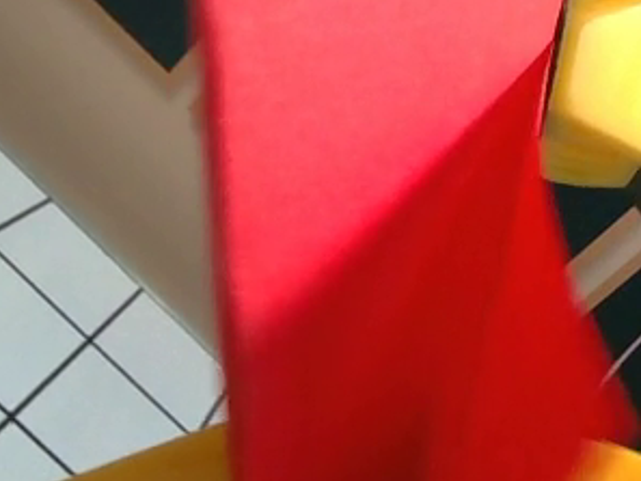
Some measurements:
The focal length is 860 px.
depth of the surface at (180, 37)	0.715 m
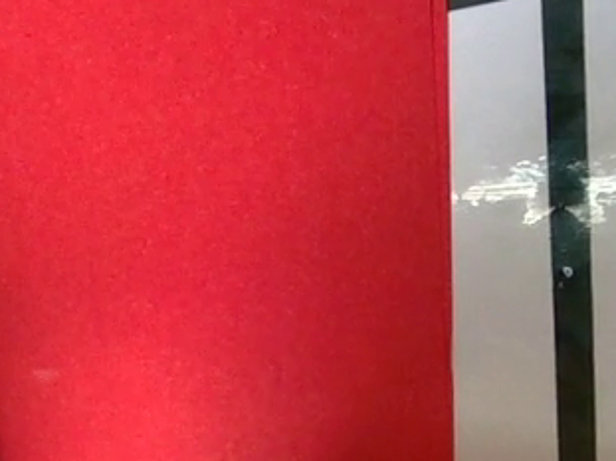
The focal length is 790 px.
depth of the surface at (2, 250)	0.110 m
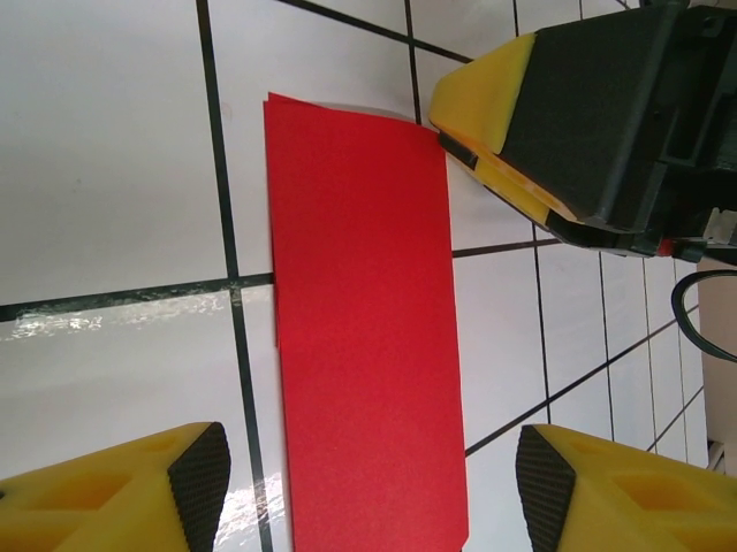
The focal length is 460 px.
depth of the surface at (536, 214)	0.203 m
